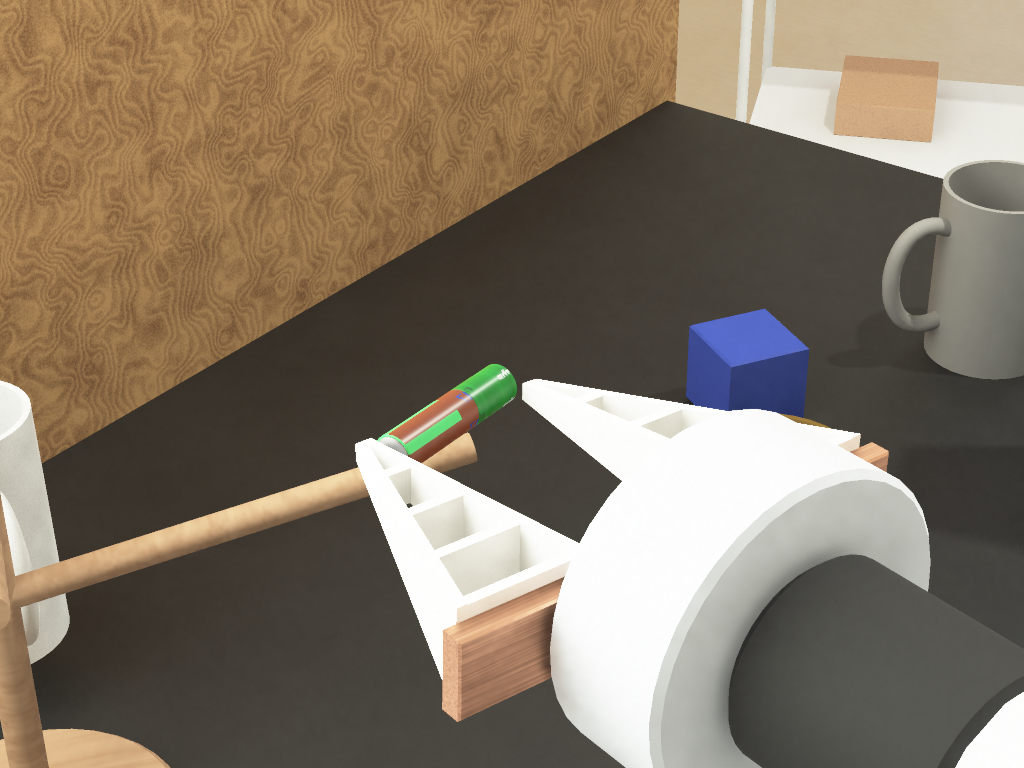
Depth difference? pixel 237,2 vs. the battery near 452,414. About 0.606 metres.
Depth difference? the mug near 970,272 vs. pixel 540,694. About 0.203 metres.
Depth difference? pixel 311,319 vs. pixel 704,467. About 0.814 metres.
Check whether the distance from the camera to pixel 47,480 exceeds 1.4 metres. No.
